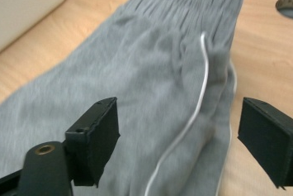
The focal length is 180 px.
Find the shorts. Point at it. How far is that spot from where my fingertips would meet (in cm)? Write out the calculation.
Where the fingertips would meet: at (177, 110), depth ≈ 11.2 cm
Shorts: at (125, 80), depth ≈ 18.6 cm
Ahead = object depth − fingertip depth = 18.6 − 11.2 = 7.4 cm
Right of the fingertips ≈ -4.8 cm
Down from the fingertips ≈ -2.5 cm
Total distance = √(ahead² + right² + down²) = √(7.4² + (-4.8)² + (-2.5)²) = 9.2 cm
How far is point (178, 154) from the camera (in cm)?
13.2
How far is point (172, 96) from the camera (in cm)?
16.8
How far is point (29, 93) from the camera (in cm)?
19.8
